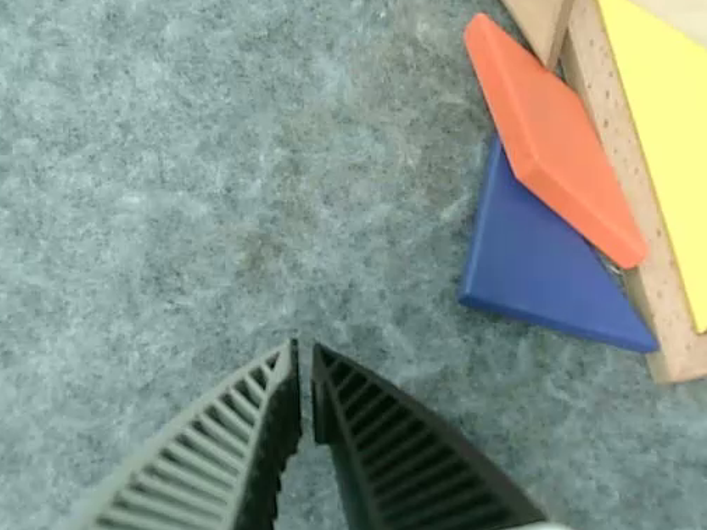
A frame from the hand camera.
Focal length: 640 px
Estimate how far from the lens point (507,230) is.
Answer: 14.2 centimeters
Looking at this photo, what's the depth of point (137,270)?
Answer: 14.1 centimeters
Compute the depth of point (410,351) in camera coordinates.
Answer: 14.1 centimeters
